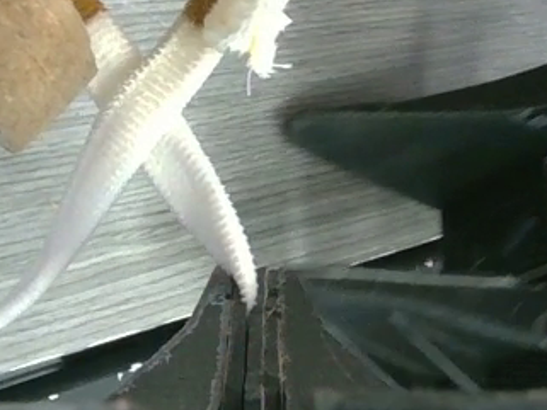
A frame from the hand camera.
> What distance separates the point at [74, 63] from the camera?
2.7in
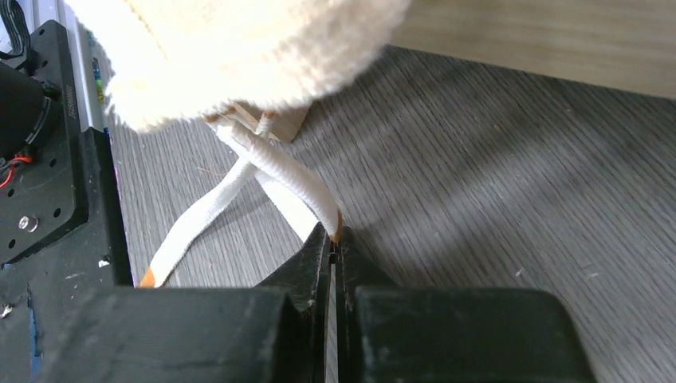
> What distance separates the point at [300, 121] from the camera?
7.1in
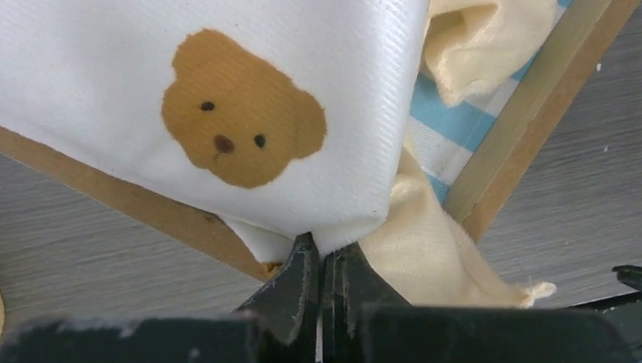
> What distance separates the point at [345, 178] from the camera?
4.8in
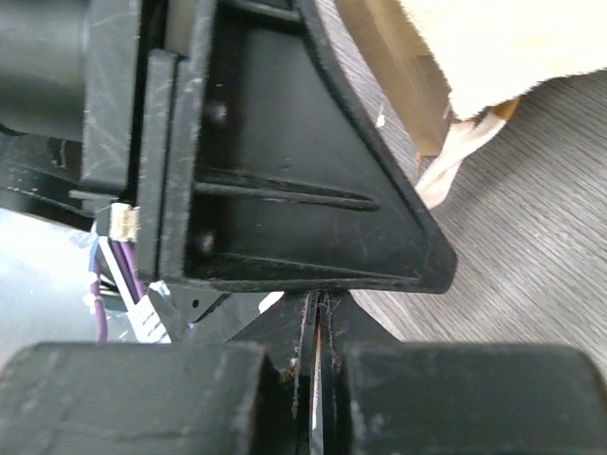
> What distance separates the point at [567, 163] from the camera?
8.3in
